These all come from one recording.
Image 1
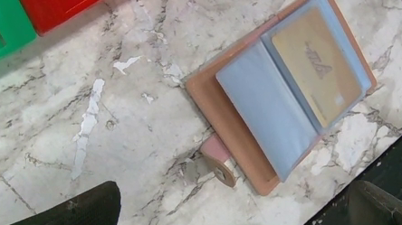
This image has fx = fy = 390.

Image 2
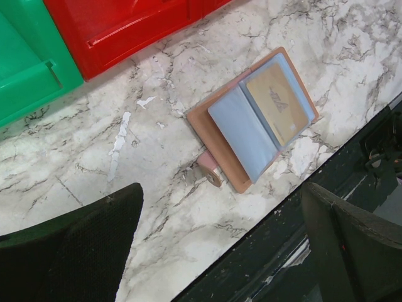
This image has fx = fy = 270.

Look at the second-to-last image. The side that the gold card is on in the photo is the right.
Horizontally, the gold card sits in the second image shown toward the right.
